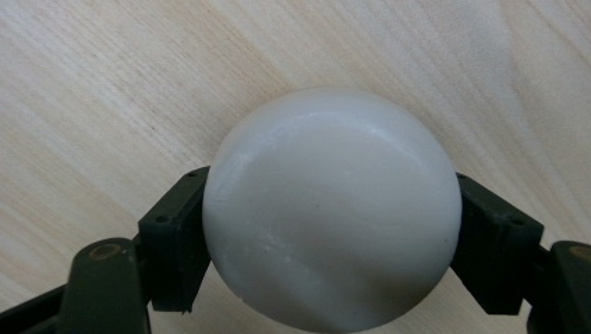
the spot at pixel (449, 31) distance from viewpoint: 103 millimeters
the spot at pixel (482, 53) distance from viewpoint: 105 millimeters
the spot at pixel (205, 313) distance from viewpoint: 135 millimeters
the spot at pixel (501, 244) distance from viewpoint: 67 millimeters
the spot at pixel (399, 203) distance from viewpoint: 67 millimeters
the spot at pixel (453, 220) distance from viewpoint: 72 millimeters
